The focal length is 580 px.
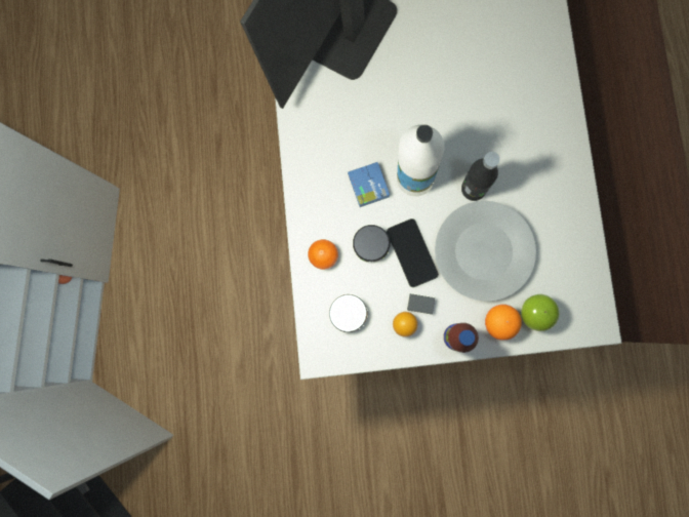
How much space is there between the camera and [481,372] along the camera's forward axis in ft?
6.573

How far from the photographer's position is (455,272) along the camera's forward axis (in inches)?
51.10

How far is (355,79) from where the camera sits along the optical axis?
1380mm

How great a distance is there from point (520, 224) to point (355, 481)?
3.778 ft

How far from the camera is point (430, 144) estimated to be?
106.0 cm

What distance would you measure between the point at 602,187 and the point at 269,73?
0.931 metres

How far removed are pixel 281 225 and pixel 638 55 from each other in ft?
4.234

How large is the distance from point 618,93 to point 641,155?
0.181 meters

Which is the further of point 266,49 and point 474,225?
point 474,225

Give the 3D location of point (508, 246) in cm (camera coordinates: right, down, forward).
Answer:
(37.6, -2.7, 130.3)

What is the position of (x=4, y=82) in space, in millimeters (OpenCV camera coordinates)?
(-1265, -657, 2261)

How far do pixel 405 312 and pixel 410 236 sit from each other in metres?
0.178

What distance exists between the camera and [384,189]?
1.314 m

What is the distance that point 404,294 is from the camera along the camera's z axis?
1.310m

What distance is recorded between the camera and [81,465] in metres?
1.506

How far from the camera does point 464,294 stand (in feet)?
4.194

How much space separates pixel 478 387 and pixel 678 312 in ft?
3.037

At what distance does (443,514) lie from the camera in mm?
1953

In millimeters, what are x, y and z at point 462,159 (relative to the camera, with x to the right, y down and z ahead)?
(279, -233, 1340)
